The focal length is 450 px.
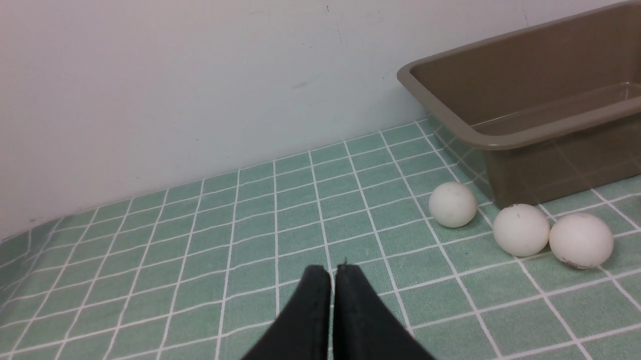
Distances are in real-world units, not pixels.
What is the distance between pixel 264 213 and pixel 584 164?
1.003ft

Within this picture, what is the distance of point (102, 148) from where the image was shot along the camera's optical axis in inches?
22.47

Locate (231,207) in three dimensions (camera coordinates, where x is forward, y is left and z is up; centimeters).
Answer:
(52.1, 10.6, -2.5)

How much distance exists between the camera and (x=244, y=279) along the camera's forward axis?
407 mm

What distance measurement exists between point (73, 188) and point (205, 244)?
24.5 cm

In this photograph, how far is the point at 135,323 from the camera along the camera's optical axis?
0.392 meters

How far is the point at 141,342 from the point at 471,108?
423mm

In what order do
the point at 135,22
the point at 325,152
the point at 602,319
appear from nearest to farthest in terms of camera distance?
the point at 602,319, the point at 135,22, the point at 325,152

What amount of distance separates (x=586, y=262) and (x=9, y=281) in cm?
56.2

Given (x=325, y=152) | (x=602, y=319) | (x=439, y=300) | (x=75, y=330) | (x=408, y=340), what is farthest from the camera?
(x=325, y=152)

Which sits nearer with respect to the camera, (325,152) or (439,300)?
(439,300)

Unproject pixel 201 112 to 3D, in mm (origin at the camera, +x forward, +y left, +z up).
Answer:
(562, 151, 92)

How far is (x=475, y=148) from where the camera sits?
0.376 meters

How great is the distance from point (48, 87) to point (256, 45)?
24.4cm

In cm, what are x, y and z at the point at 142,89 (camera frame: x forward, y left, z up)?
(53.9, 21.4, 11.5)

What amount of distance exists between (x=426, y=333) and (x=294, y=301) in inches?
9.61

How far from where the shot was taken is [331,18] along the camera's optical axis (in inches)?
20.63

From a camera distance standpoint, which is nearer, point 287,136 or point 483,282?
point 483,282

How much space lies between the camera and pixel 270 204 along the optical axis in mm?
507

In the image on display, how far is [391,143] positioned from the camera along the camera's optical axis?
56.0cm

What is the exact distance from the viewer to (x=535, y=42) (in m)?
0.512

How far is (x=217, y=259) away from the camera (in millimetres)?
443

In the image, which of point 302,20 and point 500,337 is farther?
point 302,20
